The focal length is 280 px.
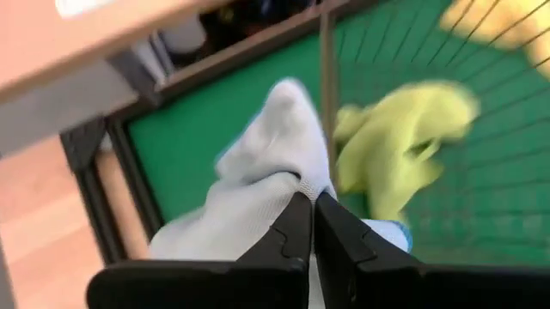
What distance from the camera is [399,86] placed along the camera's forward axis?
0.39 metres

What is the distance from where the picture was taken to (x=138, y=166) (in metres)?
0.37

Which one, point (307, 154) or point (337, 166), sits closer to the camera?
point (307, 154)

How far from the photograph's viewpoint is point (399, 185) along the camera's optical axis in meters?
0.28

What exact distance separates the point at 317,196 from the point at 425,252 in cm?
30.1

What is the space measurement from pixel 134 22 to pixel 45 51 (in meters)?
0.14

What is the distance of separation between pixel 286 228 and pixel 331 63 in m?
0.37

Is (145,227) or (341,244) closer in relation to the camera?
(341,244)

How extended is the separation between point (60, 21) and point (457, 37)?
1.993 feet

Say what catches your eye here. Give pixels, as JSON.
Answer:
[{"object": "light grey-blue towel", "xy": [275, 147]}]

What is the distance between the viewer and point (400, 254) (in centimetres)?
6.0

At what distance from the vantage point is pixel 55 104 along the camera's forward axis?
40.6 centimetres

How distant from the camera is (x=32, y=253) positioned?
1.170ft

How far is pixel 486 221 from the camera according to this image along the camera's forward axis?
33.9cm

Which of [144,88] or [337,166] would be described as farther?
[144,88]

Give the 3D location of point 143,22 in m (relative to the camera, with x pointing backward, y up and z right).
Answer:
(-0.421, 0.206, -0.204)

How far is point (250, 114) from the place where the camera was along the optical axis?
390 millimetres

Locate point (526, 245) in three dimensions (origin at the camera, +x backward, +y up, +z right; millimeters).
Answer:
(-329, -106, 298)
